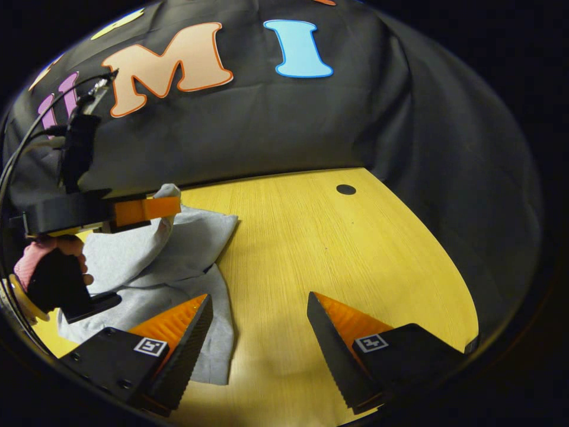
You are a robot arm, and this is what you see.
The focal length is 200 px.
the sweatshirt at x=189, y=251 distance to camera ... 30.7 centimetres
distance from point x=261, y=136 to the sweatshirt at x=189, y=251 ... 40.2 centimetres
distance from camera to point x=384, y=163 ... 68.9 centimetres
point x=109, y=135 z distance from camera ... 35.6 centimetres
